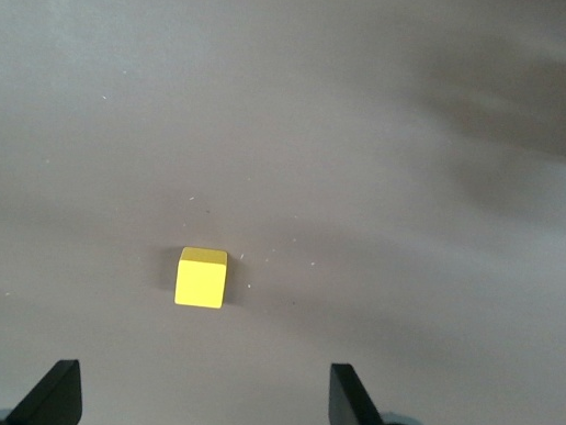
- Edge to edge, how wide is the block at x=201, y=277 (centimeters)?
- Maybe 5.3 cm.
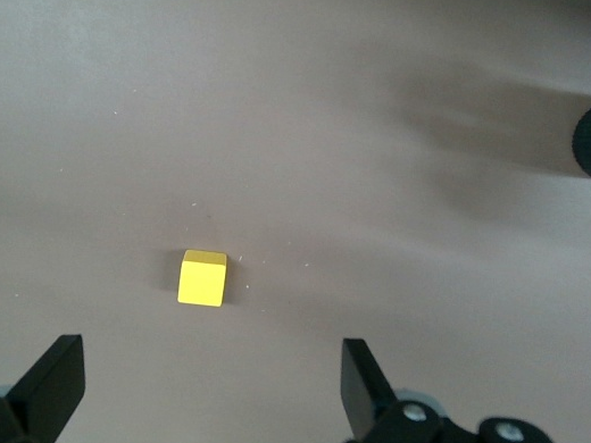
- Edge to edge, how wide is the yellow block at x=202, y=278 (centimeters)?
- Maybe 5.1 cm.
